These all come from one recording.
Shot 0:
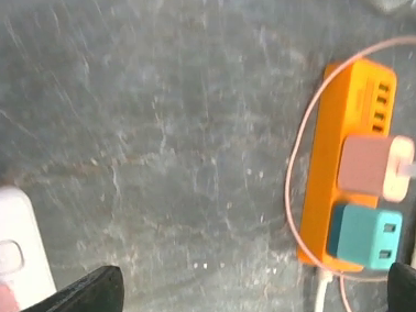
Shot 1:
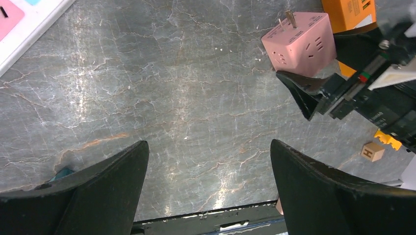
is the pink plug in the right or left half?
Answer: right
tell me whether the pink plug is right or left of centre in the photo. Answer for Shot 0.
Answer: right
